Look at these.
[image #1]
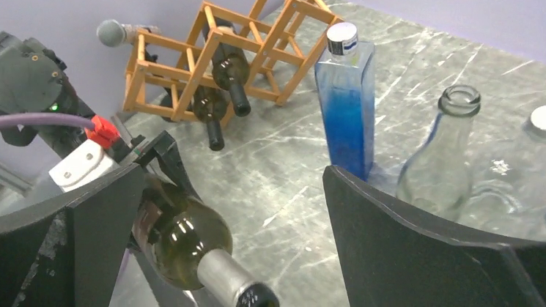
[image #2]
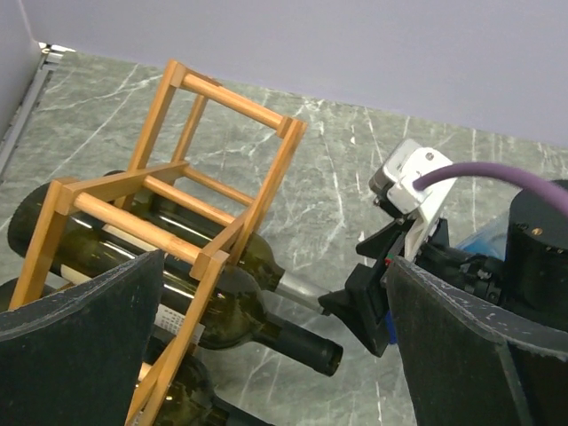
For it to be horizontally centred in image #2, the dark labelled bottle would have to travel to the right.
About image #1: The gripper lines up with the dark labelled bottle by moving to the left.
